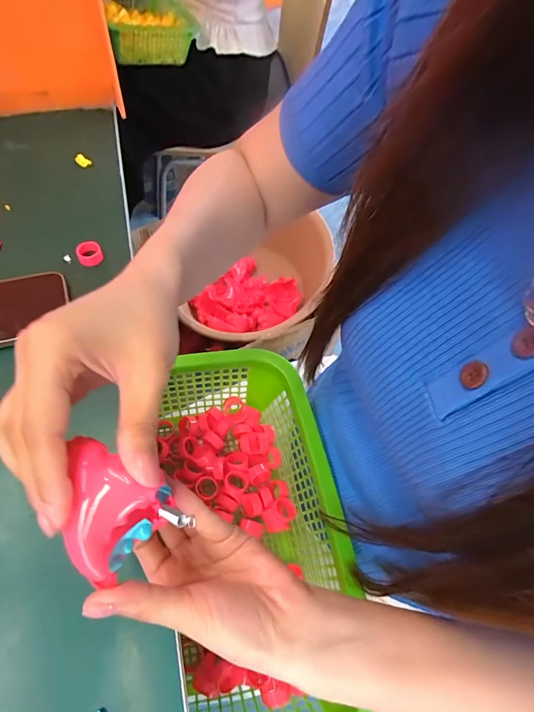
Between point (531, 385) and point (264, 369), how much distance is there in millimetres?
268

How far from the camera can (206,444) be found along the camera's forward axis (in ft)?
1.336

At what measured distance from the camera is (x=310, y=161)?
1.018 ft

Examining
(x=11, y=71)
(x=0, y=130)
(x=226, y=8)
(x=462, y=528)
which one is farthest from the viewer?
(x=226, y=8)

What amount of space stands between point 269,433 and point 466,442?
0.864ft

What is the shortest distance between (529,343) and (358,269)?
0.094 m

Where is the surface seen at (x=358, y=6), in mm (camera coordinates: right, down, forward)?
(48, -194, 258)

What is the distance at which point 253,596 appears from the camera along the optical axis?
18.2 centimetres

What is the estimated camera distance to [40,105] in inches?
22.44

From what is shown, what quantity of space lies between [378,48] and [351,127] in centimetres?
4.1

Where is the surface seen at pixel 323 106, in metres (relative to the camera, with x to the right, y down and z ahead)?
(0.033, -0.159, 0.284)

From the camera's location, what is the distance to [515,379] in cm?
17.1

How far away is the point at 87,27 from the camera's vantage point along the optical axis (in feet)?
2.152

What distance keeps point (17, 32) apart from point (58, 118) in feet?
0.526

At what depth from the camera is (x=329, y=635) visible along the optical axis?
0.604 ft

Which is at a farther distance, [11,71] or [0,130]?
[11,71]

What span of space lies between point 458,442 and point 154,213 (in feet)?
5.421

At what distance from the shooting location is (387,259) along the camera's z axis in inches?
8.34

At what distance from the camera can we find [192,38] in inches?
37.58

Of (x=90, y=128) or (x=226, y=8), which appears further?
(x=226, y=8)

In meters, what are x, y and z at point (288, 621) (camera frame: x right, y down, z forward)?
(0.011, 0.146, 0.180)

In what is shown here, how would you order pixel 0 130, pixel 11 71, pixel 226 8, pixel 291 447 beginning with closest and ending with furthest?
pixel 291 447, pixel 0 130, pixel 11 71, pixel 226 8

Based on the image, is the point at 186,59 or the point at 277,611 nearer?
the point at 277,611
